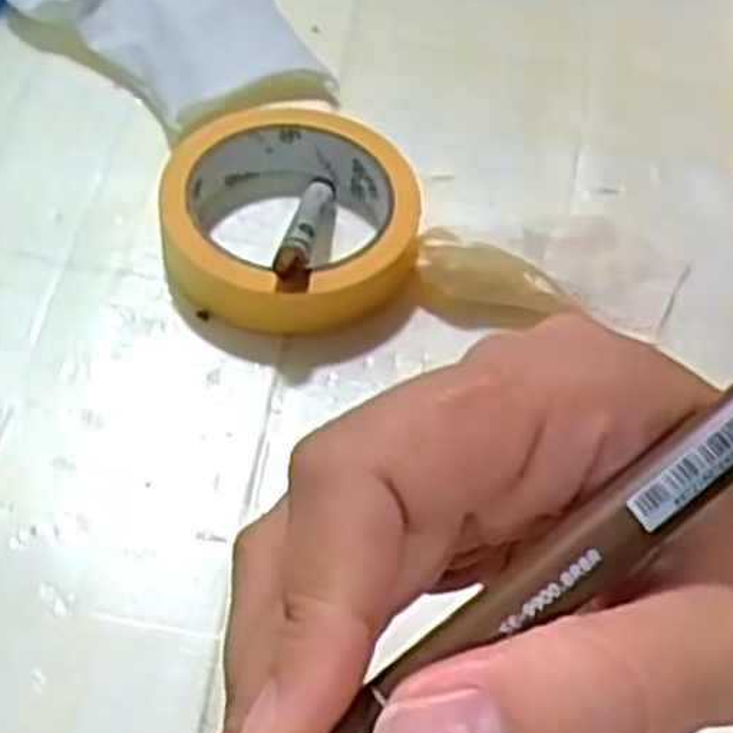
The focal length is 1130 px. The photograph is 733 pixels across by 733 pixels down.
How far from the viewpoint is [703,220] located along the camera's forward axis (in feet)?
1.565

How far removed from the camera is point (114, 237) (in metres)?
0.450

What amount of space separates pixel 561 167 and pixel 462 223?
2.32 inches

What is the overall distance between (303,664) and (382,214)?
1.091ft

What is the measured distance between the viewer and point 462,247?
428 mm

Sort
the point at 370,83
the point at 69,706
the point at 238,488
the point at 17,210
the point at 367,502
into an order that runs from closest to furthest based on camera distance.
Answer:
the point at 367,502 < the point at 69,706 < the point at 238,488 < the point at 17,210 < the point at 370,83

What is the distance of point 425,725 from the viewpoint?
0.140 metres

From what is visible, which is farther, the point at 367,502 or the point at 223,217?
the point at 223,217

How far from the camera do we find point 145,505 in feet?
1.235

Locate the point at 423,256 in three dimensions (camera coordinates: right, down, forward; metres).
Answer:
(0.022, -0.042, 0.433)

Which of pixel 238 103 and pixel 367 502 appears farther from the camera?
pixel 238 103

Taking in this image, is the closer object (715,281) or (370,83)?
(715,281)

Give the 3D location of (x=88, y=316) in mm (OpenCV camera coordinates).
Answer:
(-105, -19, 425)

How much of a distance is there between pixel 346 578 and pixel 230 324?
290 mm

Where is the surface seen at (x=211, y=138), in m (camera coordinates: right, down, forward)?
(-0.062, -0.092, 0.454)

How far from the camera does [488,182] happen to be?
485 mm

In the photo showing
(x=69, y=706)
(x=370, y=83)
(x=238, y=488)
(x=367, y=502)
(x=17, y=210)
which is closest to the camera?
(x=367, y=502)

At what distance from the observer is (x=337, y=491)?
0.490 ft

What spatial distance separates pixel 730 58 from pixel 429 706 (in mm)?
470

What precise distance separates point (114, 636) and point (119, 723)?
26 millimetres

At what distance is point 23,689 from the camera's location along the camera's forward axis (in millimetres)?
335

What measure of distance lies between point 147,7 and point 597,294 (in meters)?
0.247

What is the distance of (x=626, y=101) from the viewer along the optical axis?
523 millimetres
